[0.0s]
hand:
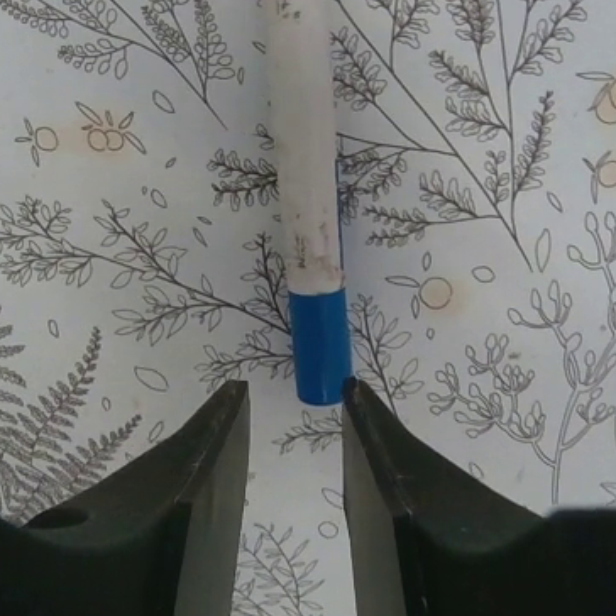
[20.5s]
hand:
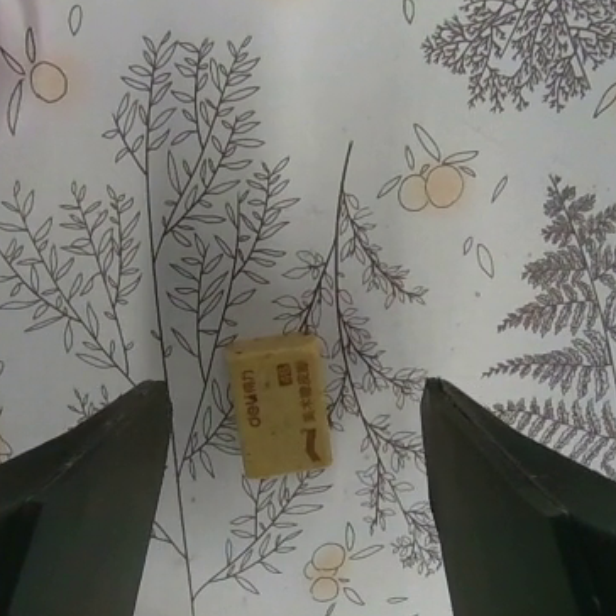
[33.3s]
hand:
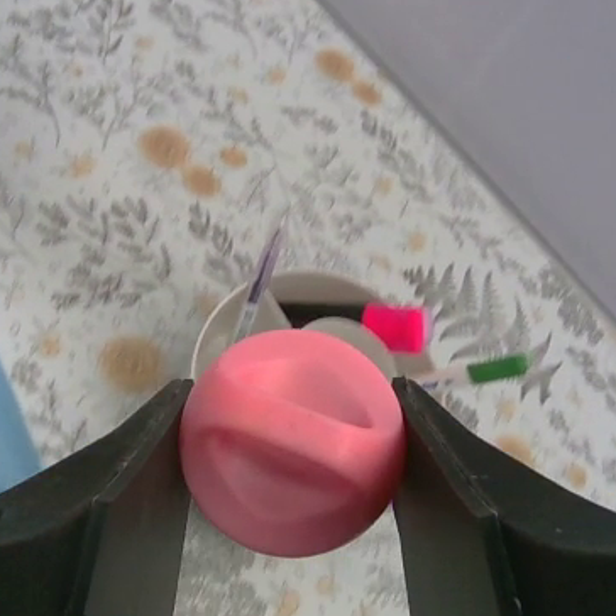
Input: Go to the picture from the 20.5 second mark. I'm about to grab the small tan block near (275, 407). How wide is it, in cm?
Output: 2.1 cm.
